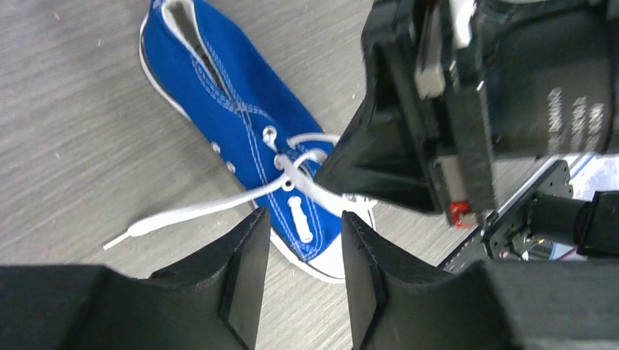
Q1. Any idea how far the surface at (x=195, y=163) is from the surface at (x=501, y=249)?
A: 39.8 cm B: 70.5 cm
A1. A

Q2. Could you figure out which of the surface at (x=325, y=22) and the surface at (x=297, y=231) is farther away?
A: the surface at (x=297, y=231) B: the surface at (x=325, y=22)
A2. B

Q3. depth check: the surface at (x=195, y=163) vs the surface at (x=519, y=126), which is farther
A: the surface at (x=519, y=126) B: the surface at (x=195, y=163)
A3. B

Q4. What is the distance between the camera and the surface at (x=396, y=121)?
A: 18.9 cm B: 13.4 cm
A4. B

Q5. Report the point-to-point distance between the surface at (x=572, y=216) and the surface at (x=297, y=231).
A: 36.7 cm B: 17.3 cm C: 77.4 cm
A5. A

